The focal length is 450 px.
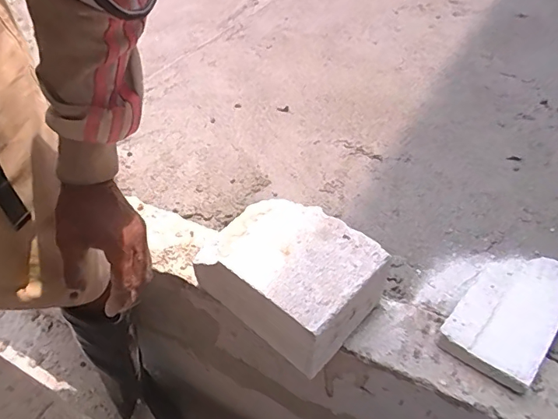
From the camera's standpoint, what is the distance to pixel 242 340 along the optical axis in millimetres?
666

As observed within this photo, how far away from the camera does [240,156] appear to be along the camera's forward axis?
0.85 m

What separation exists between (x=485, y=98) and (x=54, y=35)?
90.7cm

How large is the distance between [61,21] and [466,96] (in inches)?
34.70

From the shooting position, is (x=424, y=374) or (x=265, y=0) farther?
(x=265, y=0)

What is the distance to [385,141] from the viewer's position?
2.928ft

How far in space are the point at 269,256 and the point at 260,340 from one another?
186mm

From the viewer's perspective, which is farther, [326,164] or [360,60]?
[360,60]

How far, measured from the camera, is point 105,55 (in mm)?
389

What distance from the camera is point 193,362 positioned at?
81.3 centimetres

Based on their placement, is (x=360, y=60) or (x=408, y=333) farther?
(x=360, y=60)

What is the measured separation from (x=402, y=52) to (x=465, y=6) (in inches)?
16.33

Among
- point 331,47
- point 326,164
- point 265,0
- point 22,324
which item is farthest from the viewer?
point 265,0

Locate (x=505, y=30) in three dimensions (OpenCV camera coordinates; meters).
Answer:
(0.629, -0.498, 1.308)

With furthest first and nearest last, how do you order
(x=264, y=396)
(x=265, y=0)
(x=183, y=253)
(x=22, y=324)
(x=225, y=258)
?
1. (x=265, y=0)
2. (x=22, y=324)
3. (x=264, y=396)
4. (x=183, y=253)
5. (x=225, y=258)

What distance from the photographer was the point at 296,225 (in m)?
0.55

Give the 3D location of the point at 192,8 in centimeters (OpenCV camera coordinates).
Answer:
(-30.8, -71.3, 159.5)

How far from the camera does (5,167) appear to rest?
455 millimetres

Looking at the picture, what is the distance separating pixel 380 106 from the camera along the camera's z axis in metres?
0.99

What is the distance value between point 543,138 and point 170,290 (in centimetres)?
75.1

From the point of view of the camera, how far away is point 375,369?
54.5 cm

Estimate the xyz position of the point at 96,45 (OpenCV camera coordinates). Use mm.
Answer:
(-157, -142, 382)

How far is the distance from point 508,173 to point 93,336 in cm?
74.1
